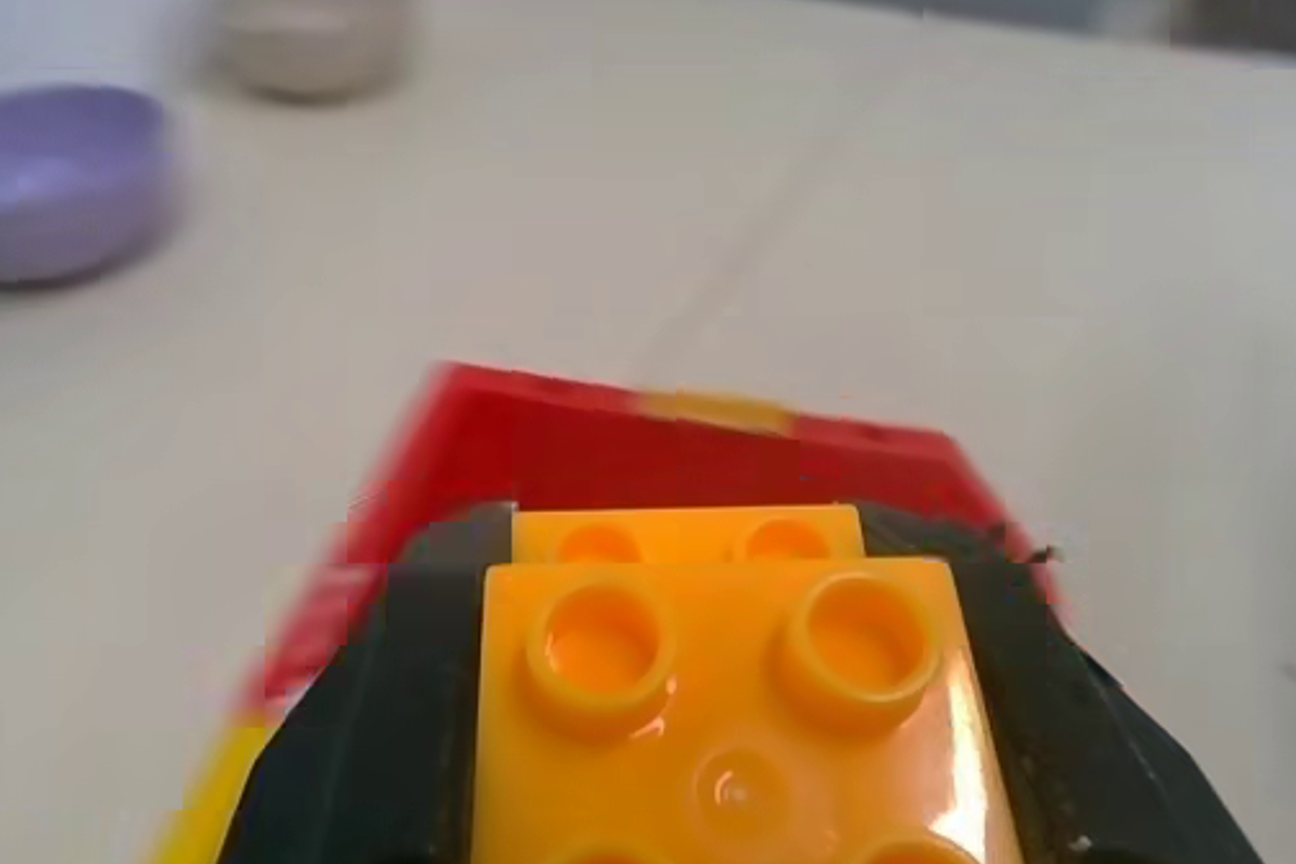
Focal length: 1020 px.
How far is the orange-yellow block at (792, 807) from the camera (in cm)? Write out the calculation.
Real size ≈ 3.1 cm
Opposite edges: (477, 807), (1006, 807)
Size in pixels = 1006 − 477 = 529 px
Depth = focal length × real size ÷ size in pixels = 1020 × 3.1 ÷ 529 = 6.0 cm
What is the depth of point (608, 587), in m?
0.066
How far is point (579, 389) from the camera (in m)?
0.279
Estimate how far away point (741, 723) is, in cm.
6.2
